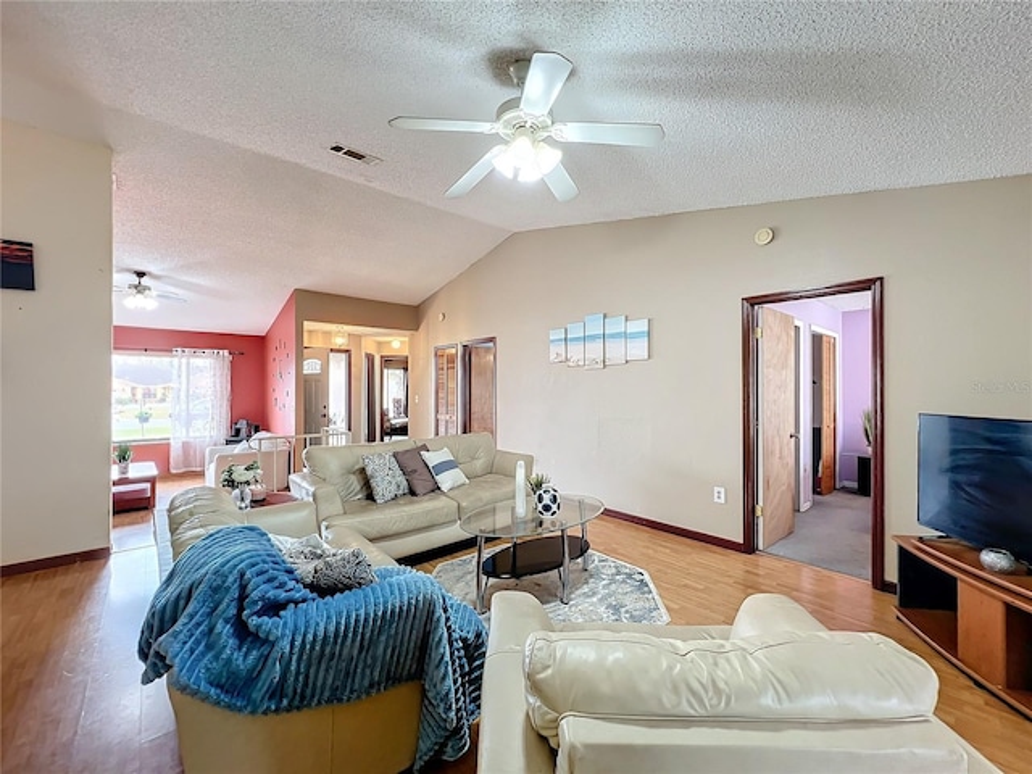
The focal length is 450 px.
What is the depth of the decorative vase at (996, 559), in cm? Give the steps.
Edges: (978, 557), (1019, 565)
Physical size: about 18.3 cm
Size in the image = sqrt((1019 - 978)^2 + (565 - 557)^2) = 42 px
Distance = focal length * physical size / size in the image = 450 * 18.3 / 42 = 196.1 cm
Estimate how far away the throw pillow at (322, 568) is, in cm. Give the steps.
Edges: (268, 535), (375, 579)
Physical size: about 37.6 cm
Size in the image = sqrt((375 - 268)^2 + (579 - 535)^2) = 116 px
Distance = focal length * physical size / size in the image = 450 * 37.6 / 116 = 145.9 cm
